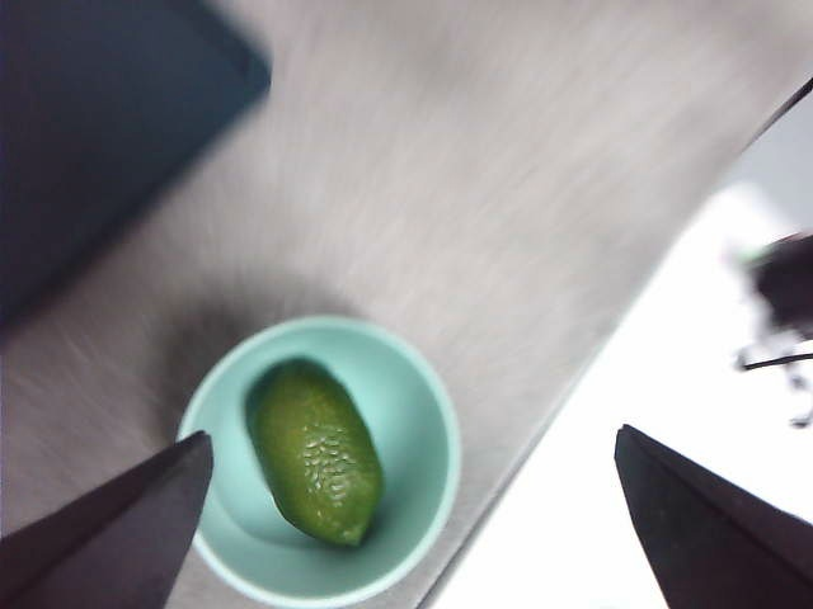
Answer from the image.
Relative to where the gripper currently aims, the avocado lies 1.8 in left and 3.1 in down.
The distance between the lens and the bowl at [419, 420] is 10.9 in.
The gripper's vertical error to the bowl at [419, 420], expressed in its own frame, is 3.1 in down.
